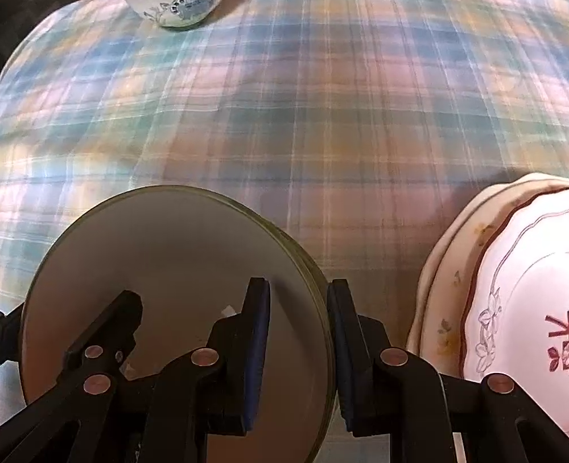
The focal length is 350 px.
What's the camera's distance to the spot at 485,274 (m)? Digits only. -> 0.147
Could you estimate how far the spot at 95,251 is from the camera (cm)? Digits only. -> 12.4
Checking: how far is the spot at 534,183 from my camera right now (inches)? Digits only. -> 6.7
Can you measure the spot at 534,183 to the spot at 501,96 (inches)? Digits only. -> 4.8
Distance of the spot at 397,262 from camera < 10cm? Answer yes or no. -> No
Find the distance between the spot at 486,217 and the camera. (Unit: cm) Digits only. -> 16.6
